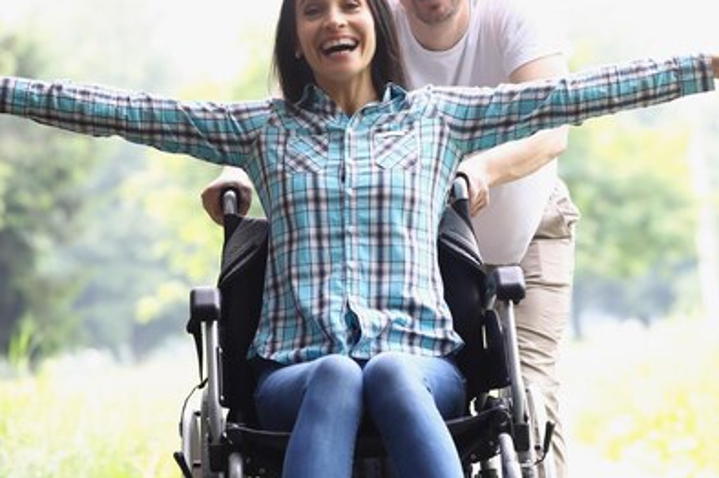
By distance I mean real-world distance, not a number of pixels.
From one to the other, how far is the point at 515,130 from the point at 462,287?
0.37 meters

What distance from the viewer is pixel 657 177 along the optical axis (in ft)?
99.8

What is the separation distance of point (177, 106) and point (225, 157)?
17cm

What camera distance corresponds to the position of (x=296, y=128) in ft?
13.3

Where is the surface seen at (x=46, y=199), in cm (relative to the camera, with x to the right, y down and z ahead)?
(-533, -67, 3135)

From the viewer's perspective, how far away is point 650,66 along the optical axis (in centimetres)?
392

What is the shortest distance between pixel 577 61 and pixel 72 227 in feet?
40.7

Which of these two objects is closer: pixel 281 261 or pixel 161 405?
pixel 281 261

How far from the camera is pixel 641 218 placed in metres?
30.8

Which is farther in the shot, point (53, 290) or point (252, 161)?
point (53, 290)

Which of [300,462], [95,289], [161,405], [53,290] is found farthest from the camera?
[95,289]

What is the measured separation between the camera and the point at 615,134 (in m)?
30.4

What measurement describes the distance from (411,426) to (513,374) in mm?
309

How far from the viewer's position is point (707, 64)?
12.7ft

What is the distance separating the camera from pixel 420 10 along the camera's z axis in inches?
179

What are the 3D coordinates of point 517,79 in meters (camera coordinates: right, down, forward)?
(0.39, -0.40, 4.53)

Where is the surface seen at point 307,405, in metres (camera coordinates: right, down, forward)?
(-0.10, 0.32, 3.46)

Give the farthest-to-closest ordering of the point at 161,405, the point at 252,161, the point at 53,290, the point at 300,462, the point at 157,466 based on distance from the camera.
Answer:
1. the point at 53,290
2. the point at 161,405
3. the point at 157,466
4. the point at 252,161
5. the point at 300,462

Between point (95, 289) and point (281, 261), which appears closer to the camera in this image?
point (281, 261)

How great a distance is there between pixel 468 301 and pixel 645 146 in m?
27.0

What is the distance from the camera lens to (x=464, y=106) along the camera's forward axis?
13.3 ft

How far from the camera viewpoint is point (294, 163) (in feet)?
13.0

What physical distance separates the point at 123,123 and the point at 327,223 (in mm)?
507
